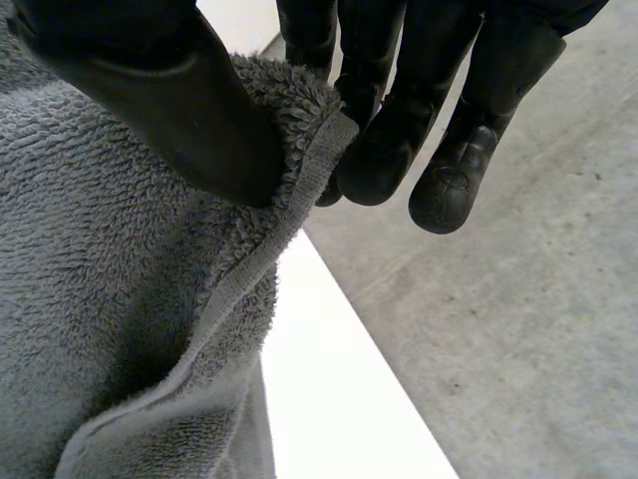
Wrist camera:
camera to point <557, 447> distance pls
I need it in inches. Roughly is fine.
Around 21 in.

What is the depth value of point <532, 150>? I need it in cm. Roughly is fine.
Approximately 60 cm.

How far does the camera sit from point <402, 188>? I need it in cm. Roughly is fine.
That's 70 cm.

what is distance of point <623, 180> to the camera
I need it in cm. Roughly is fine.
The depth is 54 cm.

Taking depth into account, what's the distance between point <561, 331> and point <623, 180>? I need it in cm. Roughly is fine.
My estimate is 23 cm.

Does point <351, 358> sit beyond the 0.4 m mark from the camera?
Yes

